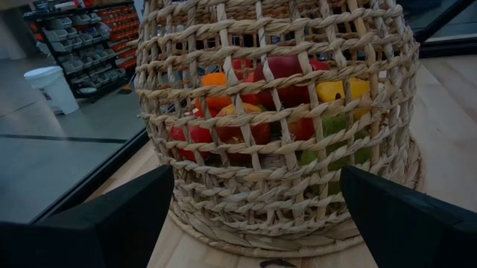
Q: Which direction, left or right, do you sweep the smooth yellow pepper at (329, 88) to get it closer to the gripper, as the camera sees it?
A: left
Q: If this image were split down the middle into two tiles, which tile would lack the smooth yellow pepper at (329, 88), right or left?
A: left
